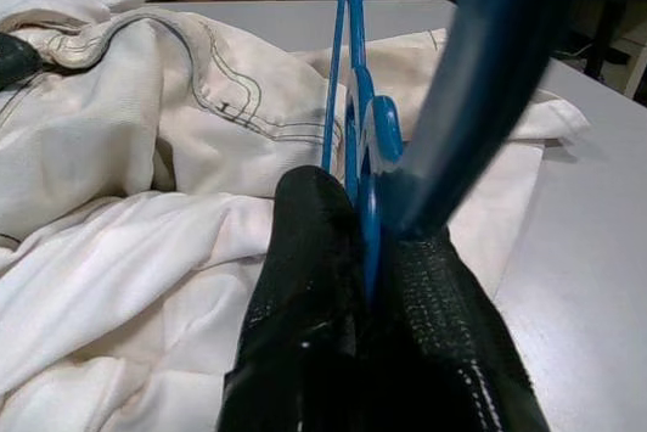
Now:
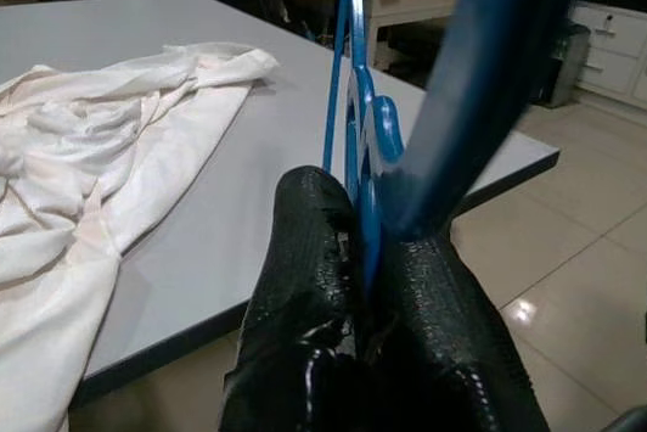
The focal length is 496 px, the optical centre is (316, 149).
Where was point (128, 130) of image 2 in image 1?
hidden
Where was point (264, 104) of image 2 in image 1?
[563, 175]
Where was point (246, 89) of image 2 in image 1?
[540, 150]
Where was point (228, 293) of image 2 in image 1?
out of view
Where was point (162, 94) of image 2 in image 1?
hidden
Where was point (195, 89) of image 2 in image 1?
hidden
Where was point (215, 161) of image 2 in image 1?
[520, 261]
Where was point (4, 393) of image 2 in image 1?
out of view
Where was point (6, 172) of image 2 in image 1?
hidden
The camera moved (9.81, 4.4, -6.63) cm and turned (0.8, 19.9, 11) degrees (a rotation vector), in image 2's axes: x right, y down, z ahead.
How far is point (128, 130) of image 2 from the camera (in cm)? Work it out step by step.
In image 1: hidden, so can't triangulate
Depth ≈ 35.5 cm
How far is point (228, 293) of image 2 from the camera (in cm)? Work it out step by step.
In image 1: out of view, so can't triangulate
Depth ≈ 24.8 cm
